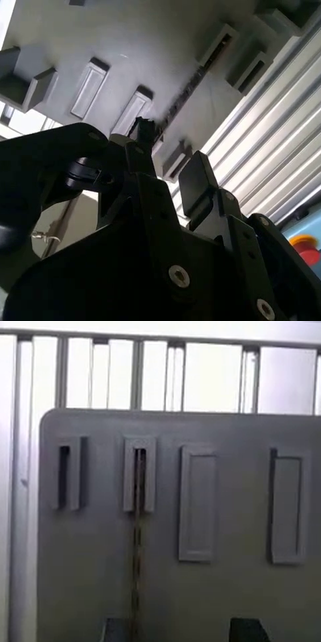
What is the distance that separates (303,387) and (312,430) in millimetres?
24

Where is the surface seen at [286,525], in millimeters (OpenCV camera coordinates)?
(63, 22, 266)

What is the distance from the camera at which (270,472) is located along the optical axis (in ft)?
0.881

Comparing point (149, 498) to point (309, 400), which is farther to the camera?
point (309, 400)

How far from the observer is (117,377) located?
10.69 inches

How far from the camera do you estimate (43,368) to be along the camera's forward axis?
0.269 meters

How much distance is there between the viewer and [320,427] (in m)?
0.270

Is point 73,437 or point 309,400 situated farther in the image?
point 309,400

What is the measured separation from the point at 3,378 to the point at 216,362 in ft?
0.368

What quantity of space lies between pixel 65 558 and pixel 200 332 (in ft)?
0.450

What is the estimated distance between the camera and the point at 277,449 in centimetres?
26.4

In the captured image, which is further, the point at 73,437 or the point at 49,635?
the point at 49,635

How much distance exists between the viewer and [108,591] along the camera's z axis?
0.882ft

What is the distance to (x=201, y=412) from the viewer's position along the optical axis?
26.7cm

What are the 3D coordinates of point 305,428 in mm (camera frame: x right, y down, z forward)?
(74, -27, 269)

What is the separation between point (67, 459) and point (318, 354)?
14.4 centimetres

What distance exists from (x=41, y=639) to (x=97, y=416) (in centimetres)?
12.0

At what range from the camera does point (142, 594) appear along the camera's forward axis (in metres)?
0.270

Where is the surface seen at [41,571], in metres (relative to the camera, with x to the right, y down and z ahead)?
(-0.062, 0.047, 0.267)

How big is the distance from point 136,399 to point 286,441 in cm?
8.0

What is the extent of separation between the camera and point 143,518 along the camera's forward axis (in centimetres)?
26.7
